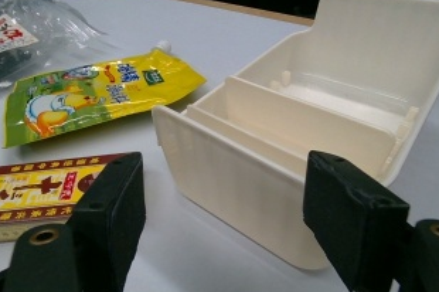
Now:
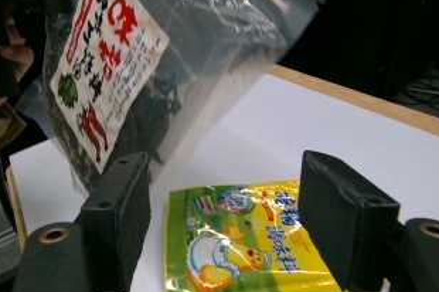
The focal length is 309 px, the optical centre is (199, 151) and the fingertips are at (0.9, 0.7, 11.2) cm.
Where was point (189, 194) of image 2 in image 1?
[36, 78]
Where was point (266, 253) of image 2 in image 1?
[103, 97]
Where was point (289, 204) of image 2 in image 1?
[129, 70]
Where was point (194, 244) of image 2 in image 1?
[33, 101]
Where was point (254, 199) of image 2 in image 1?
[98, 70]
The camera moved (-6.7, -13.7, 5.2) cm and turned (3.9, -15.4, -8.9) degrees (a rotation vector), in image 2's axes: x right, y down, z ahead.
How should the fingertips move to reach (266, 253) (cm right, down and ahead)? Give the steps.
In image 1: (103, 97)
Lens distortion: small
Corrected for the turn = (103, 97) rotated by (-3.9, 15.4, 8.9) degrees = (197, 113)
Parallax in y = 113 - 253 = -140 px
Pixels from centre = 113 - 151 = -38 px
Depth = (focal length × move down - pixels from centre × move ahead) / parallax = (309 × (-13.7) - (-38) × 5.2) / (-140) = (-4233.3 - (-197.6)) / (-140) = -4035.7 / (-140) = 28.8 cm
Right of the camera = (x - centre x) × depth / focal length = (266 - 199) × 28.8 / 309 = 6.2 cm
Down from the camera = (y - centre y) × depth / focal length = (253 - 151) × 28.8 / 309 = 9.5 cm
Offset = (right, down, depth) - fingertips = (6.2, 9.5, 28.8) - (0.9, 0.7, 11.2) = (5.3, 8.8, 17.6) cm
Would the fingertips close on that exact spot? no
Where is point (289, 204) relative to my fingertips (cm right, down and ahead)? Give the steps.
In image 1: (129, 70)
Lens distortion: small
Corrected for the turn = (129, 70) rotated by (-3.9, 15.4, 8.9) degrees = (225, 90)
Parallax in y = 90 - 204 = -114 px
Pixels from centre = 90 - 151 = -61 px
Depth = (focal length × move down - pixels from centre × move ahead) / parallax = (309 × (-13.7) - (-61) × 5.2) / (-114) = (-4233.3 - (-317.2)) / (-114) = -3916.1 / (-114) = 34.4 cm
Right of the camera = (x - centre x) × depth / focal length = (289 - 199) × 34.4 / 309 = 10.0 cm
Down from the camera = (y - centre y) × depth / focal length = (204 - 151) × 34.4 / 309 = 5.9 cm
Offset = (right, down, depth) - fingertips = (10.0, 5.9, 34.4) - (0.9, 0.7, 11.2) = (9.1, 5.2, 23.2) cm
Would the fingertips close on that exact spot? no
